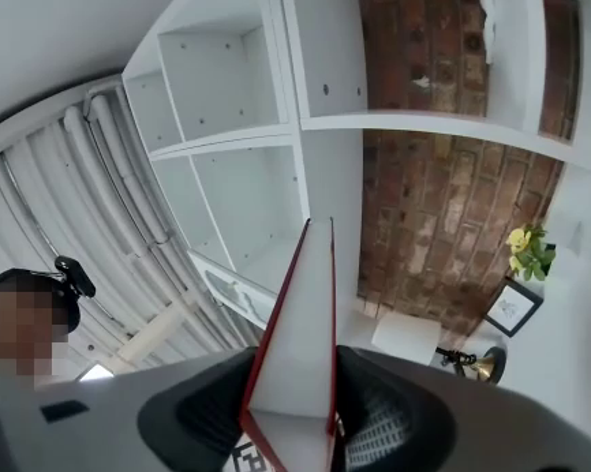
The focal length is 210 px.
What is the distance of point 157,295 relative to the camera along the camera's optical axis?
172.1 cm

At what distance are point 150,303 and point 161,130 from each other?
1.731 meters

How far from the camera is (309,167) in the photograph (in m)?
0.299

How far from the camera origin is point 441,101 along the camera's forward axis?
1.129 feet

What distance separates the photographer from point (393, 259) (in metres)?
0.638

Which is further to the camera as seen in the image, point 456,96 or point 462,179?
point 462,179

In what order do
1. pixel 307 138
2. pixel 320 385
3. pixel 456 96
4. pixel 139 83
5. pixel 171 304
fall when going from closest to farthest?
pixel 320 385 → pixel 307 138 → pixel 456 96 → pixel 139 83 → pixel 171 304

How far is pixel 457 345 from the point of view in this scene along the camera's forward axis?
0.635 m

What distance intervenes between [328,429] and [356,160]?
1.531 feet

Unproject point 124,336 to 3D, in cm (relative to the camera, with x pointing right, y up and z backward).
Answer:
(-162.2, -92.7, -149.1)

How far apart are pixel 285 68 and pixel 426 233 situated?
529mm

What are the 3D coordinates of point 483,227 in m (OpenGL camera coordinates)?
(0.475, 0.029, -0.413)

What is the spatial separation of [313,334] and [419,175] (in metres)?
0.509

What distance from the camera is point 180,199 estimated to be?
752 millimetres

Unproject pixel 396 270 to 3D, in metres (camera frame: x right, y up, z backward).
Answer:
(0.344, -0.116, -0.652)

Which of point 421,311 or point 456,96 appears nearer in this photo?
point 456,96

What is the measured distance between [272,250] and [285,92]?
21.91 inches

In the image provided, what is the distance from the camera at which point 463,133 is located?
0.507 ft

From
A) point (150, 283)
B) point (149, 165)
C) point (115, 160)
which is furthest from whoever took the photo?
point (150, 283)

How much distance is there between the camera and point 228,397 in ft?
0.252

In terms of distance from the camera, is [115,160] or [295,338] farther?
[115,160]

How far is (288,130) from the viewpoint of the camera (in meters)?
0.269

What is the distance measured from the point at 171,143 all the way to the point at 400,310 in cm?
107.4
